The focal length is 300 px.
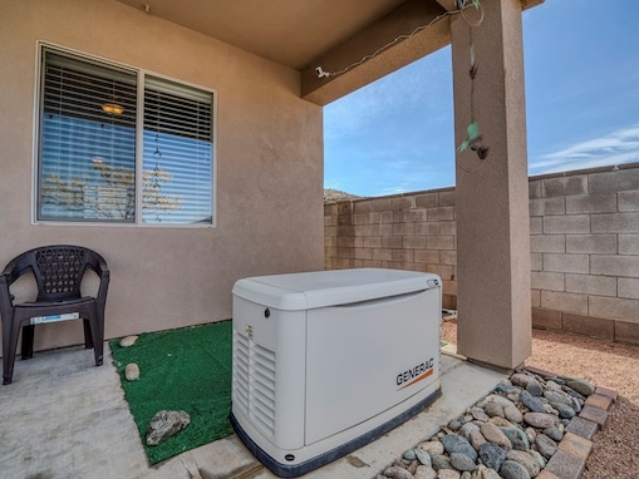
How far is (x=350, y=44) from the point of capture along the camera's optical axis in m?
3.24

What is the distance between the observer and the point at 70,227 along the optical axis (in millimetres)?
2529

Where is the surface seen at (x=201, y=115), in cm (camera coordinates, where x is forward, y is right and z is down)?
(324, -130, -136)

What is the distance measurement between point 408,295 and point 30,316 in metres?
2.37

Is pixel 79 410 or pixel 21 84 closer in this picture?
pixel 79 410

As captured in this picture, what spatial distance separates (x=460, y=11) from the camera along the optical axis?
2.31m

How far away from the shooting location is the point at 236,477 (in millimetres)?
1188

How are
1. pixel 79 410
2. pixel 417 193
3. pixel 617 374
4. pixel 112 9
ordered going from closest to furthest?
pixel 79 410 < pixel 617 374 < pixel 112 9 < pixel 417 193

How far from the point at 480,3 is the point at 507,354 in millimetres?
2520

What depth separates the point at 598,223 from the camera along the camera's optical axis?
9.09ft

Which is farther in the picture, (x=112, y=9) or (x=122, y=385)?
(x=112, y=9)

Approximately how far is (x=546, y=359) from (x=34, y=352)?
4.08 metres

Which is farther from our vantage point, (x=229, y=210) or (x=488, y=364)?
(x=229, y=210)

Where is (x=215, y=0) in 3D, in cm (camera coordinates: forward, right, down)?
(271, -97, -222)

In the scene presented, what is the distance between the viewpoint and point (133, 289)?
9.23ft

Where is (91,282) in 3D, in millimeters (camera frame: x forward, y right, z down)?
(2623, -2016, 376)

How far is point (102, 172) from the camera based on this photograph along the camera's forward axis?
2700mm

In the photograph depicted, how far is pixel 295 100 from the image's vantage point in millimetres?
3942

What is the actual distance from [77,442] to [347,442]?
1.24m

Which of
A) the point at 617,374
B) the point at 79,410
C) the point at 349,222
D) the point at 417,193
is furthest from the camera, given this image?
the point at 349,222

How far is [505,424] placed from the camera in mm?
1578

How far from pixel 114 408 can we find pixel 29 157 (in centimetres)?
210

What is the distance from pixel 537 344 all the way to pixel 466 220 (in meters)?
1.47
